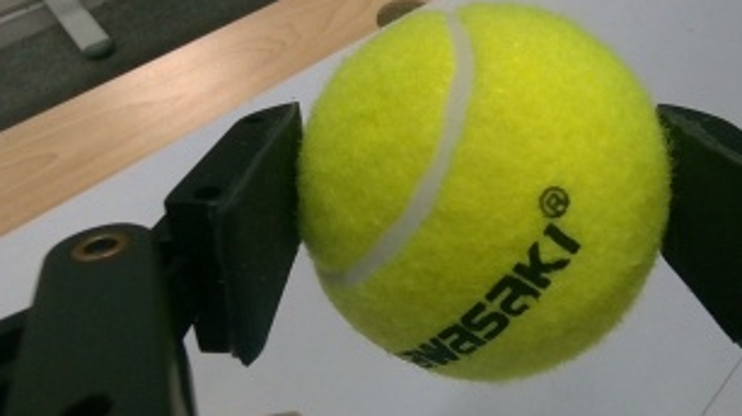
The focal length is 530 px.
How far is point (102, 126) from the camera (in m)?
0.339
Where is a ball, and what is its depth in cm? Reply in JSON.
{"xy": [482, 180], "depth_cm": 7.9}
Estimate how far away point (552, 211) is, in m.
0.080
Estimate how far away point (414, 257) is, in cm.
8.4
